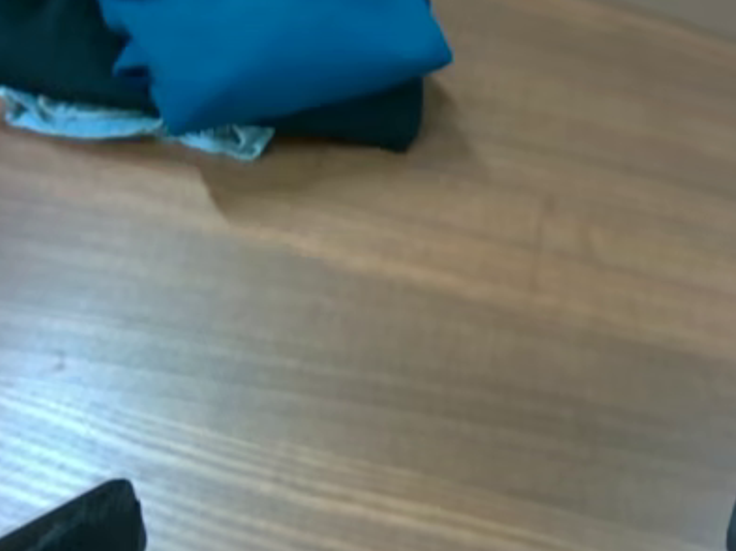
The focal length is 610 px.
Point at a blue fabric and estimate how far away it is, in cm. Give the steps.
Position in the image: (272, 38)
Opposite edges: (128, 44), (446, 44)
Span in pixels = 446 − 128 = 318 px
Real span ≈ 19.0 cm
Depth = focal length × real span / span in pixels = 610 × 19.0 / 318 = 36.4 cm
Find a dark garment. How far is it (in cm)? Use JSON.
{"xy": [30, 42], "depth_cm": 35.9}
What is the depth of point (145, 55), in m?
0.347
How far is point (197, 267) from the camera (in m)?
0.374
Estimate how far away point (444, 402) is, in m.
0.360
